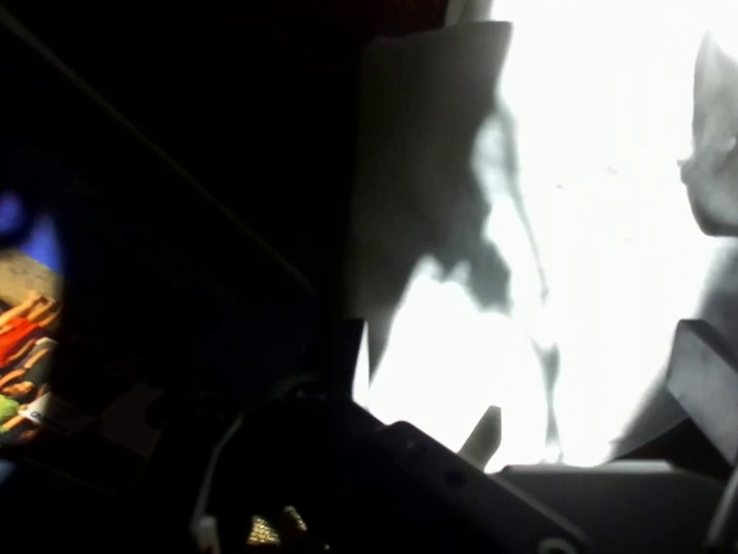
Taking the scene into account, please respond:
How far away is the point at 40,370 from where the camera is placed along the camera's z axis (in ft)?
0.705

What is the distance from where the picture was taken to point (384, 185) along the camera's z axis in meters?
0.185

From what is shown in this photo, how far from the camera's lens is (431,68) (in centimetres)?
17.4

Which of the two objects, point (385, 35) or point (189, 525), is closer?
point (189, 525)

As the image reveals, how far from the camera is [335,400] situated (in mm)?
115

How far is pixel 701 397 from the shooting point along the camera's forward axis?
13.7cm

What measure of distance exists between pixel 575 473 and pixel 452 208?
0.371 ft

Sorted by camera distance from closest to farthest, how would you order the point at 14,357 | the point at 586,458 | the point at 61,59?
the point at 61,59, the point at 14,357, the point at 586,458

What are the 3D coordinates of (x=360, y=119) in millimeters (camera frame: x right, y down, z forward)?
(-3, -53, 189)

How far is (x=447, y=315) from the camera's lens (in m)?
0.211

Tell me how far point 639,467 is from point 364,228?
0.118 meters

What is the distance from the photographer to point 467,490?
0.081 meters

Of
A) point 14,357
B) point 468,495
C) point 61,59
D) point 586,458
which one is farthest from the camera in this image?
point 586,458

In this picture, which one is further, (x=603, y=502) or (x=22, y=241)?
(x=22, y=241)

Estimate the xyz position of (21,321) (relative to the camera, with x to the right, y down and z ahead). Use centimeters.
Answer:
(-11.8, 1.5, 20.3)

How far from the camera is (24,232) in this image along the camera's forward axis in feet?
0.614

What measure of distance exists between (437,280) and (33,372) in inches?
5.92

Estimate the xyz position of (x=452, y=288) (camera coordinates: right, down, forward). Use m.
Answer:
(0.031, 0.004, 0.207)

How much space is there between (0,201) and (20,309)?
0.040m

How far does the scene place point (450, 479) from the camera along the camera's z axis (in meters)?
0.084

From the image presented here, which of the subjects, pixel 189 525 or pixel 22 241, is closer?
pixel 189 525

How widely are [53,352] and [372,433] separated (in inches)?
6.42

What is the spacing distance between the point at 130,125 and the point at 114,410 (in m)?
0.117
